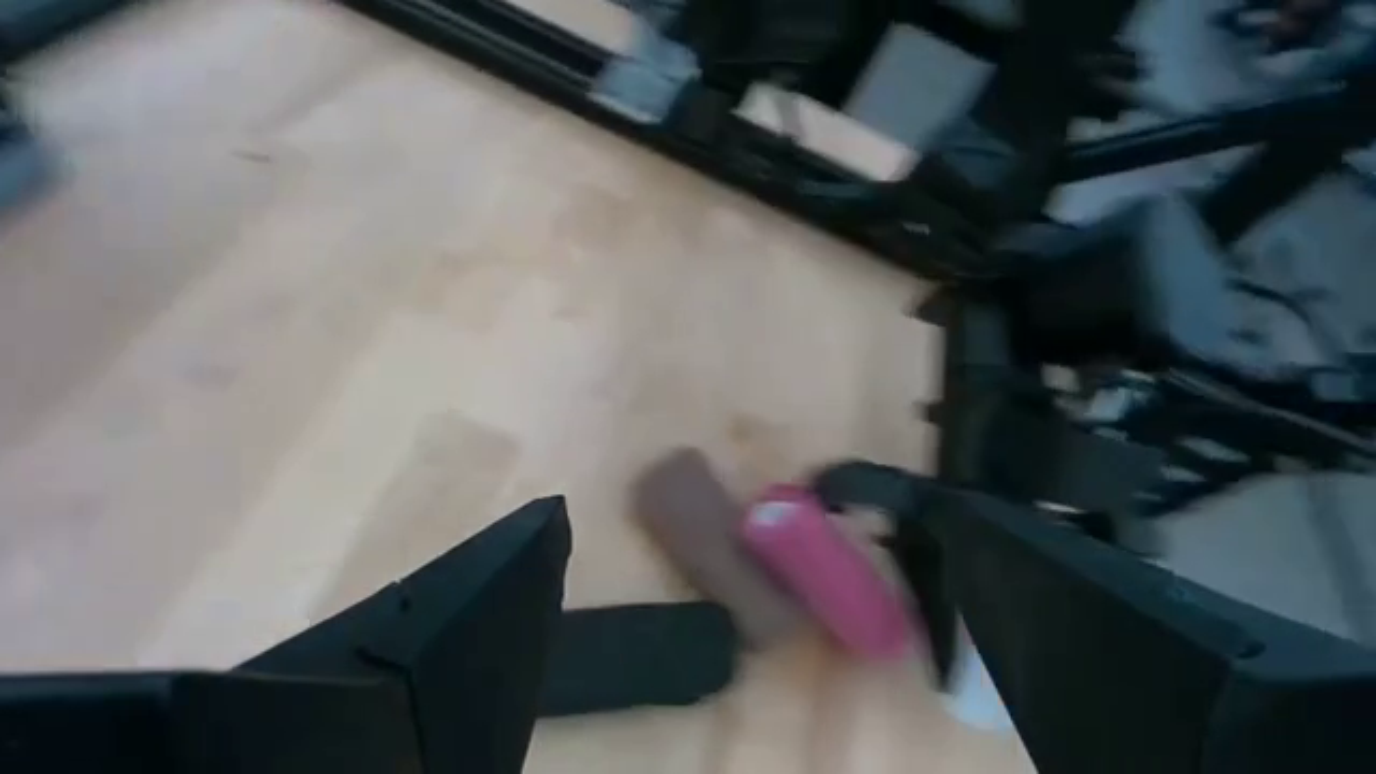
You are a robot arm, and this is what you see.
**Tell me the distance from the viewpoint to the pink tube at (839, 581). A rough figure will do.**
0.34 m

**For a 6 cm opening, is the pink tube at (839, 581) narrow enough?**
Yes

